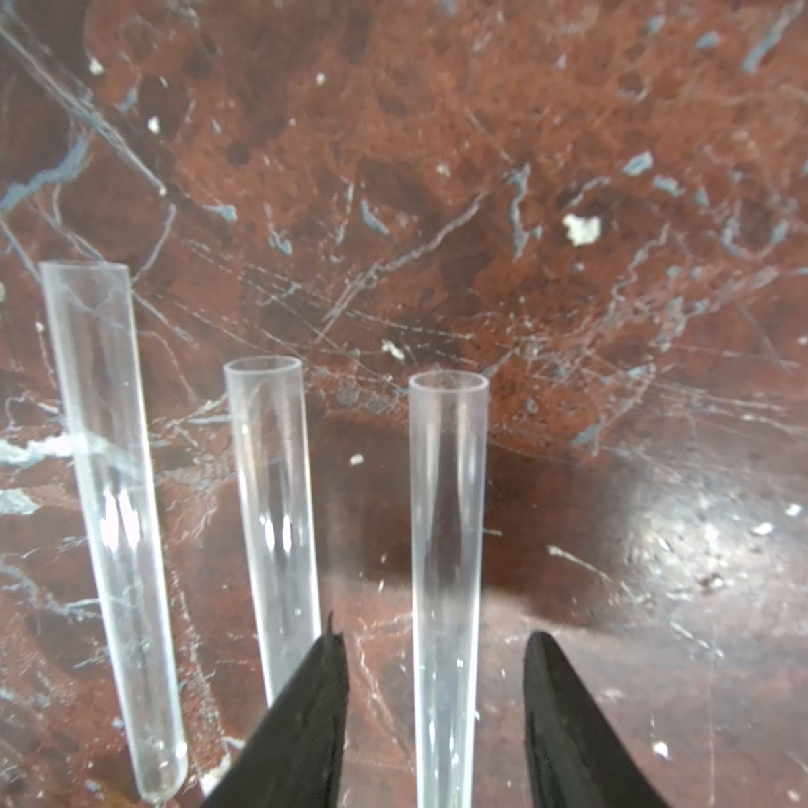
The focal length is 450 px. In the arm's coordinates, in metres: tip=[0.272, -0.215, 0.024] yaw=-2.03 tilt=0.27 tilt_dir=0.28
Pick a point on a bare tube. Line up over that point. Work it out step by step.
Bare tube: pixel (448, 504)
Where the gripper would land: (444, 607)
Offset right in the image ~ 0.001 m
Offset up in the image ~ 0.025 m
Image right, in the arm's axes = (cos(yaw), sin(yaw)) = (cos(-2.03), sin(-2.03)) = (-0.443, -0.896)
Image up, in the arm's axes = (-sin(yaw), cos(yaw)) = (0.896, -0.443)
Move = offset right * image right + offset up * image up = 0.001 * (-0.443, -0.896) + 0.025 * (0.896, -0.443) = (0.022, -0.012) m
Target = tip + move = (0.272, -0.215) + (0.022, -0.012) = (0.294, -0.227) m
Distance to move = sqrt(0.022**2 + (-0.012)**2) = 0.025 m
Lined up to begin with (within 0.02 m)? 0.025 >= 0.02, so no
